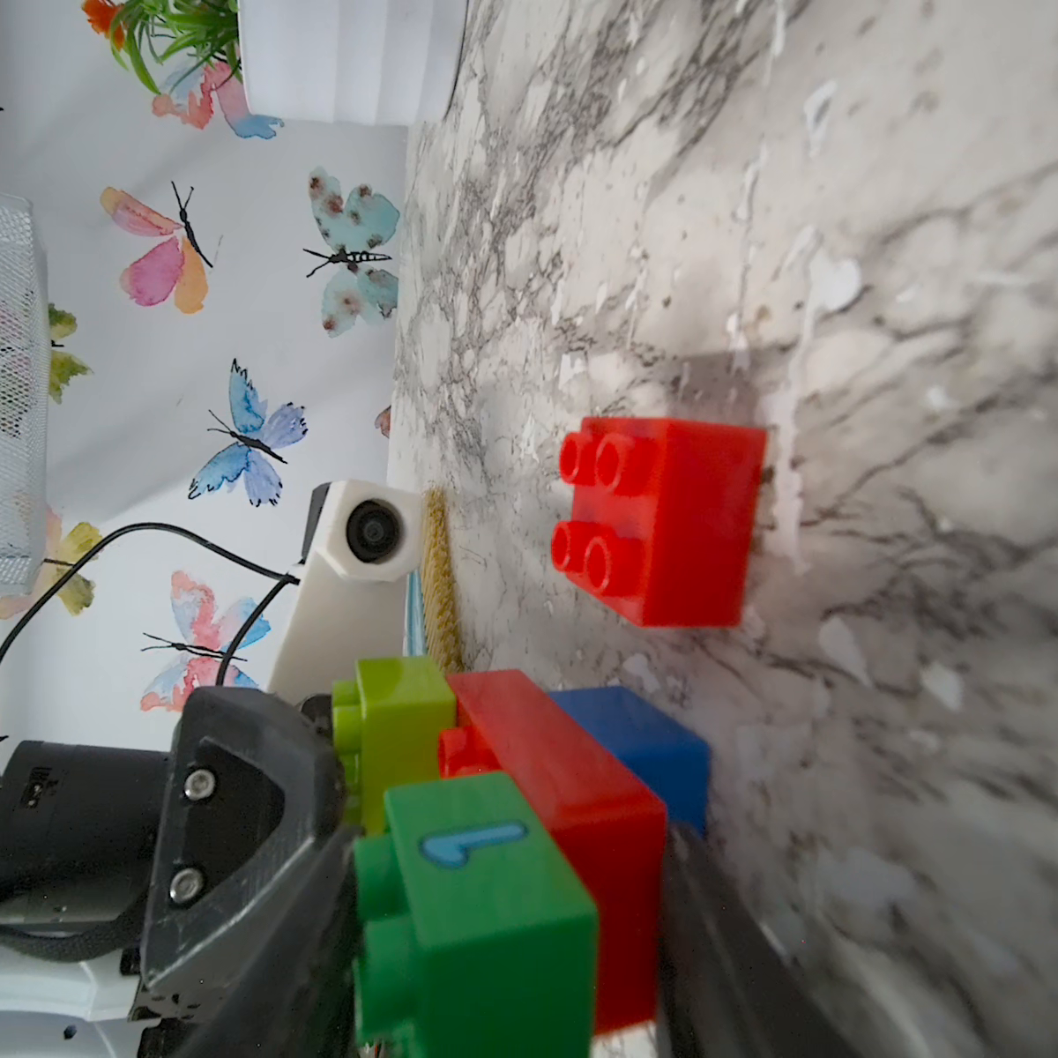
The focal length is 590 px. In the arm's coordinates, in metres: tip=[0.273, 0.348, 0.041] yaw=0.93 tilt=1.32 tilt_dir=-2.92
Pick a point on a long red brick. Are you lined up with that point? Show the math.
Long red brick: pixel (562, 816)
Going straight down, the gripper lands at: (672, 847)
Offset right in the picture ≈ 0.018 m (measured in the arm's xy plane; from this camera angle, the point appears left of the landing spot)
Offset up in the picture ≈ 0.011 m
Picture right, in the arm's axes = (cos(yaw), sin(yaw)) = (cos(0.93), sin(0.93)) = (0.598, 0.802)
Picture up, in the arm's axes = (-sin(yaw), cos(yaw)) = (-0.802, 0.598)
Move = offset right × picture right + offset up × picture up = 0.018 × (0.598, 0.802) + 0.011 × (-0.802, 0.598) = (0.002, 0.021) m
Goal = tip + move = (0.273, 0.348) + (0.002, 0.021) = (0.275, 0.369) m
Distance to move = √(0.002² + 0.021²) = 0.021 m
Lined up (within 0.02 m)? 0.021 ≥ 0.02, so no
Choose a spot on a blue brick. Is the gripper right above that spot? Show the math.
Blue brick: pixel (642, 746)
Going straight down, the gripper lands at: (672, 847)
Offset right in the picture ≈ 0.001 m
Offset up in the picture ≈ 0.017 m
Picture right, in the arm's axes = (cos(yaw), sin(yaw)) = (cos(0.93), sin(0.93)) = (0.598, 0.802)
Picture up, in the arm's axes = (-sin(yaw), cos(yaw)) = (-0.802, 0.598)
Move = offset right × picture right + offset up × picture up = 0.001 × (0.598, 0.802) + 0.017 × (-0.802, 0.598) = (-0.013, 0.011) m
Goal = tip + move = (0.273, 0.348) + (-0.013, 0.011) = (0.260, 0.359) m
Distance to move = √((-0.013)² + 0.011²) = 0.017 m
Lined up (within 0.02 m)? 0.017 < 0.02, so yes
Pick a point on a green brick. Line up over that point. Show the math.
Green brick: pixel (473, 924)
Going straight down, the gripper lands at: (672, 847)
Offset right in the picture ≈ 0.031 m (measured in the arm's xy plane; from this camera angle, the point appears left of the landing spot)
Offset up in the picture ≈ 0.005 m (measured in the arm's xy plane; from this camera angle, the point appears below the landing spot)
Picture right, in the arm's axes = (cos(yaw), sin(yaw)) = (cos(0.93), sin(0.93)) = (0.598, 0.802)
Picture up, in the arm's axes = (-sin(yaw), cos(yaw)) = (-0.802, 0.598)
Move = offset right × picture right + offset up × picture up = 0.031 × (0.598, 0.802) + 0.005 × (-0.802, 0.598) = (0.015, 0.028) m
Goal = tip + move = (0.273, 0.348) + (0.015, 0.028) = (0.288, 0.376) m
Distance to move = √(0.015² + 0.028²) = 0.032 m
Lined up before moving (within 0.02 m)? 0.032 ≥ 0.02, so no
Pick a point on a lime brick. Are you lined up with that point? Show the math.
Lime brick: pixel (404, 724)
Going straight down, the gripper lands at: (672, 847)
Offset right in the picture ≈ -0.025 m
Offset up in the picture ≈ 0.019 m
Picture right, in the arm's axes = (cos(yaw), sin(yaw)) = (cos(0.93), sin(0.93)) = (0.598, 0.802)
Picture up, in the arm's axes = (-sin(yaw), cos(yaw)) = (-0.802, 0.598)
Move = offset right × picture right + offset up × picture up = -0.025 × (0.598, 0.802) + 0.019 × (-0.802, 0.598) = (-0.030, -0.009) m
Goal = tip + move = (0.273, 0.348) + (-0.030, -0.009) = (0.243, 0.339) m
Distance to move = √((-0.030)² + (-0.009)²) = 0.031 m
Lined up (within 0.02 m)? 0.031 ≥ 0.02, so no
